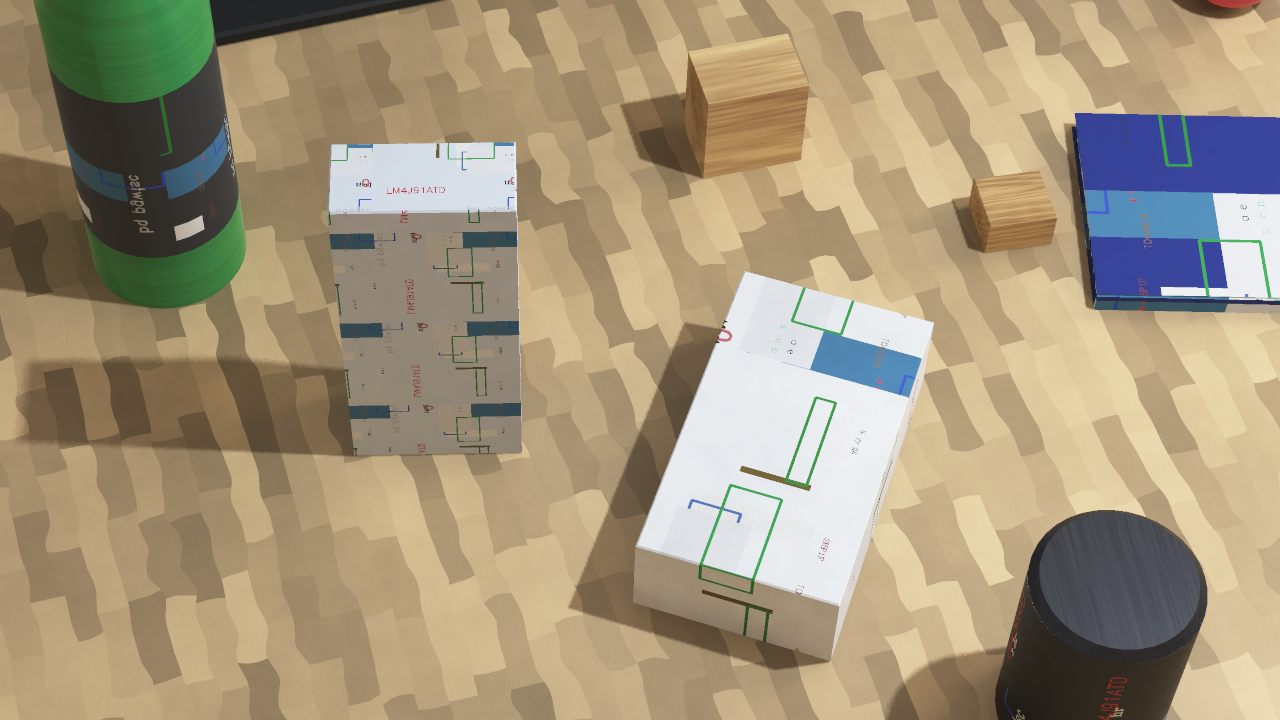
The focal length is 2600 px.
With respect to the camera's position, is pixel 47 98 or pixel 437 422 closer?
pixel 437 422

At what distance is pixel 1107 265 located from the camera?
4.246 feet

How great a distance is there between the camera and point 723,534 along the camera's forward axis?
3.772 ft

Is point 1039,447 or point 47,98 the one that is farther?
point 47,98

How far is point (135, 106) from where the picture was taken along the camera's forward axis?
1160 mm

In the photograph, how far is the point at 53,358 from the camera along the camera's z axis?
1259 millimetres

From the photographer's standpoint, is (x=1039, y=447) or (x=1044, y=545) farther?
(x=1039, y=447)

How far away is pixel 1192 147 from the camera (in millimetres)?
1342

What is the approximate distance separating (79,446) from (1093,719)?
488 millimetres

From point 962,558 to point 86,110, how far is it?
0.448 metres

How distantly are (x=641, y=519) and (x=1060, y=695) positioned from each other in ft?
0.741

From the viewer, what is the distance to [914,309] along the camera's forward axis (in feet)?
4.230

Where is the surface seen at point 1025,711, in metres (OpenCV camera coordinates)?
(0.165, 0.150, 1.114)

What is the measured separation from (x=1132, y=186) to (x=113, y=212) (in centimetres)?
50.9

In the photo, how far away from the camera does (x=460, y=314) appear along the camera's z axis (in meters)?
1.144

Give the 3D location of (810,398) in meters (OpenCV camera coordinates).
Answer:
(0.078, 0.018, 1.195)

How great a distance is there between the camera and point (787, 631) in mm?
1160
